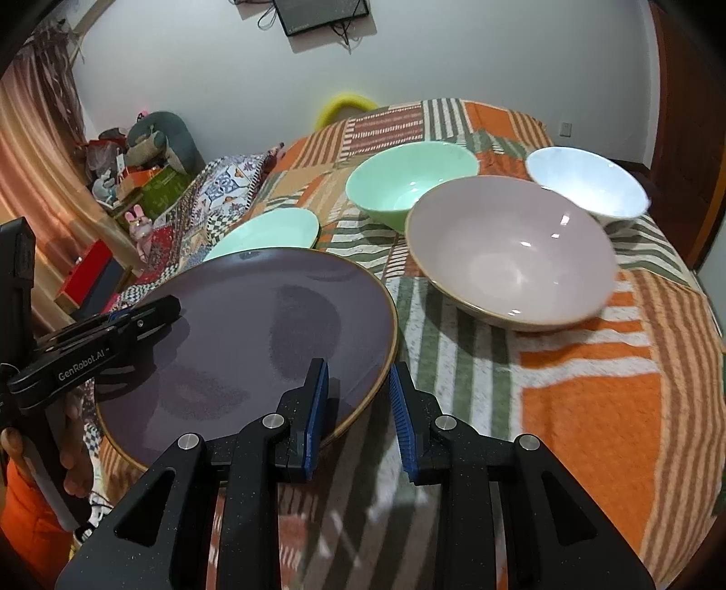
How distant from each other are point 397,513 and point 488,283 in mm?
175

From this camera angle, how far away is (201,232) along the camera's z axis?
2.045 feet

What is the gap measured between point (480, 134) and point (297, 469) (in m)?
0.535

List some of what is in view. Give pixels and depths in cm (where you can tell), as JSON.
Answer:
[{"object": "pink bowl", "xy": [513, 250], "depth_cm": 20.7}, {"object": "white bowl", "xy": [590, 186]}, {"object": "table", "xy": [590, 409]}]

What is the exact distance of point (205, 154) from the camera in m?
1.343

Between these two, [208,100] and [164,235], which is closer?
[164,235]

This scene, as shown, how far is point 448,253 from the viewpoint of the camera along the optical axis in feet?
0.665

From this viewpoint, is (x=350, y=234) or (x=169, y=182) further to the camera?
(x=169, y=182)

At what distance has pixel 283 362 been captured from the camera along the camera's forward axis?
0.150 metres

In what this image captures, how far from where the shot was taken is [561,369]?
5.32 inches

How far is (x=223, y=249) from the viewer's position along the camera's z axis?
1.260 ft

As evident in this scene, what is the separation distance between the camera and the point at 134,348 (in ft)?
0.498

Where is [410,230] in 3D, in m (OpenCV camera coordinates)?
(0.037, -0.048, 0.182)

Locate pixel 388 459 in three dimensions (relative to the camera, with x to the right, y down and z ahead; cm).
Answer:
(1.8, 8.8, 13.8)

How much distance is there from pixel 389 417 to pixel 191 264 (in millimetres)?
608

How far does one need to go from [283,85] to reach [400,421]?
5.046ft

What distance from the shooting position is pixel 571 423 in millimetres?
113

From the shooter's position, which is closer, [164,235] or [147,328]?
[147,328]
